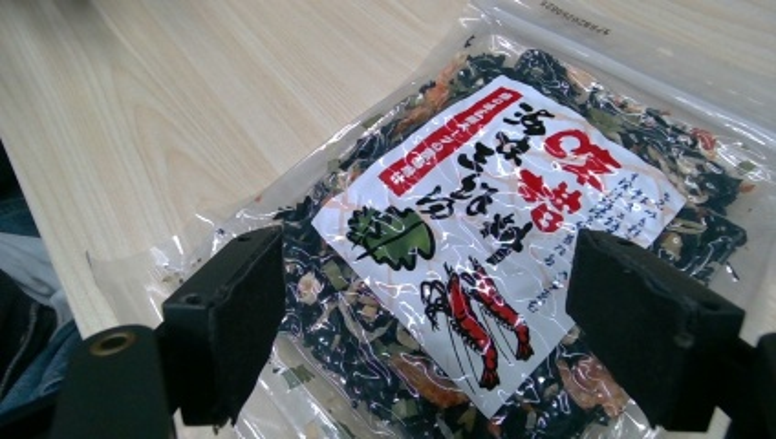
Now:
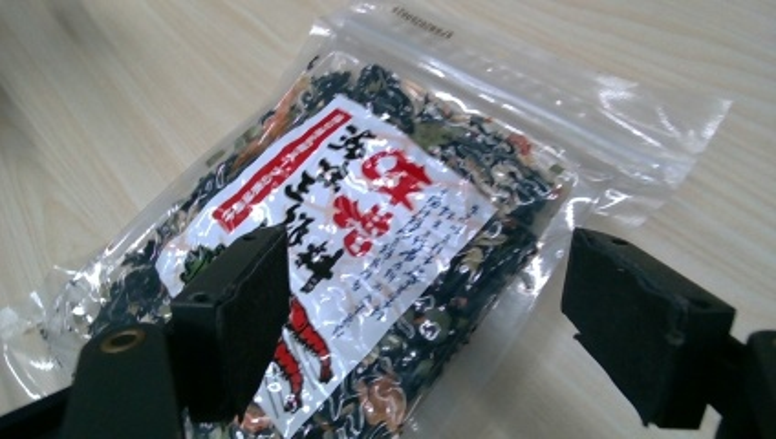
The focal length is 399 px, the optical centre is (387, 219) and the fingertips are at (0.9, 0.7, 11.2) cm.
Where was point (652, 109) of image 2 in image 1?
out of view
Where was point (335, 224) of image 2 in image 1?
[521, 196]
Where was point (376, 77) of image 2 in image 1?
[539, 62]
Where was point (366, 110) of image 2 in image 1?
[536, 91]
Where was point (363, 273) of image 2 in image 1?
[556, 248]
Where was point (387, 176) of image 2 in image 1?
[572, 155]
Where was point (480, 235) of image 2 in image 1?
[676, 221]
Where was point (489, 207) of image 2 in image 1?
[679, 196]
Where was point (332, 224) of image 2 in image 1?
[517, 196]
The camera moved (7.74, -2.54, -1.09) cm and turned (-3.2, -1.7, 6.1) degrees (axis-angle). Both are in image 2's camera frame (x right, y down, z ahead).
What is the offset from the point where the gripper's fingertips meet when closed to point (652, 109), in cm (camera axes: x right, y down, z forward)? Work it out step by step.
In image 1: out of view, so can't triangulate
Depth by eye: about 17.8 cm
Right of the camera = (x - centre x) * depth / focal length = (652 - 387) * 17.8 / 399 = 11.8 cm
Down from the camera = (y - centre y) * depth / focal length = (109 - 219) * 17.8 / 399 = -4.9 cm
From the fingertips = (right, down, depth) - fingertips = (11.8, -4.9, 17.8) - (0.9, 0.7, 11.2) = (10.9, -5.6, 6.6) cm
Is that point where the fingertips would close? no
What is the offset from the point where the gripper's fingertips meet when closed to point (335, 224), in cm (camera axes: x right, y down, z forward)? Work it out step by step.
In image 1: (521, 196)
Lens distortion: small
With the camera's turn undone = (521, 196) rotated by (3.2, 1.7, -6.1) degrees = (531, 158)
Parallax in x = 531 - 335 = 196 px
Pixels from centre = 531 - 387 = 144 px
Depth = (focal length * move right - pixels from centre * move ahead) / parallax = (399 * 7.74 - 144 * (-1.09)) / 196 = (3088.26 - (-156.96)) / 196 = 3245.22 / 196 = 16.6 cm
Right of the camera = (x - centre x) * depth / focal length = (335 - 387) * 16.6 / 399 = -2.2 cm
Down from the camera = (y - centre y) * depth / focal length = (224 - 219) * 16.6 / 399 = 0.2 cm
From the fingertips = (right, down, depth) - fingertips = (-2.2, 0.2, 16.6) - (0.9, 0.7, 11.2) = (-3.1, -0.5, 5.4) cm
Is that point where the fingertips would close? no
